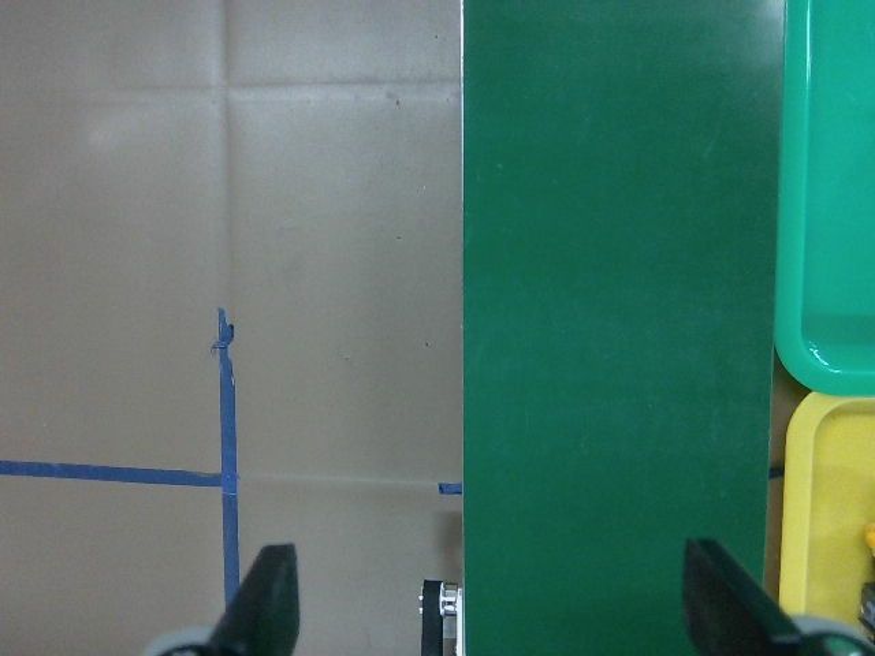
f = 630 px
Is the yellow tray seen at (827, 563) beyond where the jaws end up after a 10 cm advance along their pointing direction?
yes

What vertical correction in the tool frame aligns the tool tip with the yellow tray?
Go 10.2 cm down.

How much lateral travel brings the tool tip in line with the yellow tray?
Best guess: 21.8 cm to the right.

